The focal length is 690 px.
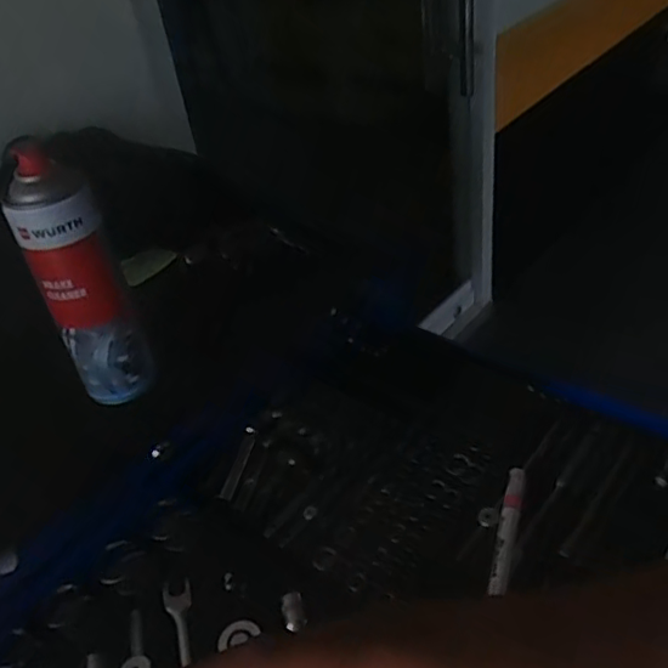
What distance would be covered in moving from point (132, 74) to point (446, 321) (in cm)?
131.5

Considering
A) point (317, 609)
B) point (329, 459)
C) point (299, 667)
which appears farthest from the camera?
point (329, 459)

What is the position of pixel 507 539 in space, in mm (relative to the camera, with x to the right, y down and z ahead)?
(133, 158, 530)

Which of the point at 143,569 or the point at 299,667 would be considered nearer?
the point at 299,667

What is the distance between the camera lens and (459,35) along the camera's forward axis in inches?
69.01

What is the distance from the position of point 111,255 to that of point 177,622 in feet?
0.96

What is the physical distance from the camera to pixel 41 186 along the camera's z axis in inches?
20.41

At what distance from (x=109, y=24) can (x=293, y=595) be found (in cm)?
80.7

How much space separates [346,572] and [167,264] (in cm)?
38.5

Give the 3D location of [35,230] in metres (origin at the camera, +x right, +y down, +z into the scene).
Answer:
(-0.220, -0.076, 0.513)

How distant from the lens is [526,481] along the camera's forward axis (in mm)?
575

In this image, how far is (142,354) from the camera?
59.7cm

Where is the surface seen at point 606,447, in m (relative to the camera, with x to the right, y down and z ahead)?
(0.240, 0.100, 0.608)

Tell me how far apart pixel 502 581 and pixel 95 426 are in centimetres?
37.3

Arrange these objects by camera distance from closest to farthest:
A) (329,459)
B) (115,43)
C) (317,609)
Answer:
(317,609), (329,459), (115,43)

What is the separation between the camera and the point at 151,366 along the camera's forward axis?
60.6 cm

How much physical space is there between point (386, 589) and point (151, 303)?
37.7cm

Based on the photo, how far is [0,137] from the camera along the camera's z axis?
3.148 ft

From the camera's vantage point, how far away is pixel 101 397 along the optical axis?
0.61m

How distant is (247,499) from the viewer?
610 mm

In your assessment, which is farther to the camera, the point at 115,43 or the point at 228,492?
the point at 115,43

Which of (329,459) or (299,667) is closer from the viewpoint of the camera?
(299,667)

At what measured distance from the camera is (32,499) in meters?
0.58
